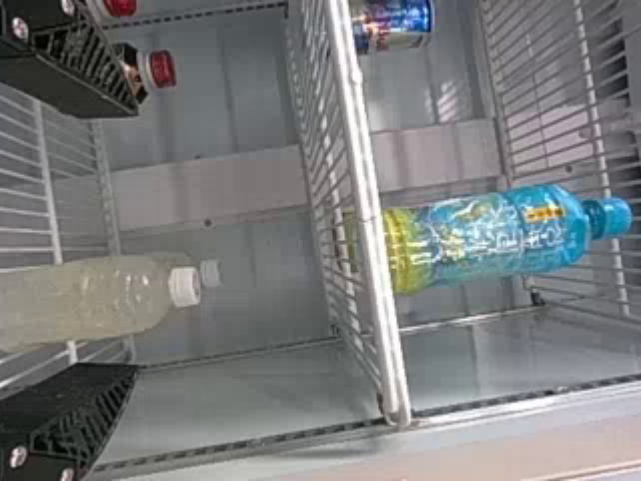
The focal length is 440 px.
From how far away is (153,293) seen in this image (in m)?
0.321

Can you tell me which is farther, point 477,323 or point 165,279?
point 477,323

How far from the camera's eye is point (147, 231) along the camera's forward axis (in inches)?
23.44

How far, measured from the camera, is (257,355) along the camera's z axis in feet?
1.854

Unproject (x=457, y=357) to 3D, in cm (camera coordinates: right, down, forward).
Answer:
(13.7, 11.8, 44.7)

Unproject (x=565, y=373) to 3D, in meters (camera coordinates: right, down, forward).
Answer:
(0.196, 0.107, 0.360)

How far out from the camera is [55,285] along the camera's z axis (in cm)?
30.9

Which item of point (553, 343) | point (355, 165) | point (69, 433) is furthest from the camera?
point (553, 343)

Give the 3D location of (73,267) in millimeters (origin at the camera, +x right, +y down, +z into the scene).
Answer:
(-188, 21, 319)

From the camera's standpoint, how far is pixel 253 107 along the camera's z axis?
2.040ft

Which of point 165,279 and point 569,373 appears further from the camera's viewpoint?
point 569,373

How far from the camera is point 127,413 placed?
1.342ft

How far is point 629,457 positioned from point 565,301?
395 millimetres

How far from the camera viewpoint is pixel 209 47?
0.616 m

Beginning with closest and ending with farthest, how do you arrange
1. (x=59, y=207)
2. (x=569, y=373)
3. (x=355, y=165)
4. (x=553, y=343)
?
1. (x=355, y=165)
2. (x=569, y=373)
3. (x=553, y=343)
4. (x=59, y=207)

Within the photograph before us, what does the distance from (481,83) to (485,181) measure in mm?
146

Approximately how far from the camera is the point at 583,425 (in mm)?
282

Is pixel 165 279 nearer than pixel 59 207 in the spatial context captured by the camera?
Yes

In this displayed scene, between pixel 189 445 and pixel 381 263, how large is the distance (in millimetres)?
202

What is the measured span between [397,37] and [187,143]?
321 millimetres

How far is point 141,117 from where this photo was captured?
60.9cm

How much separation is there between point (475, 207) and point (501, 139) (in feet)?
1.133

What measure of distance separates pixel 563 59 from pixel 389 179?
0.964ft
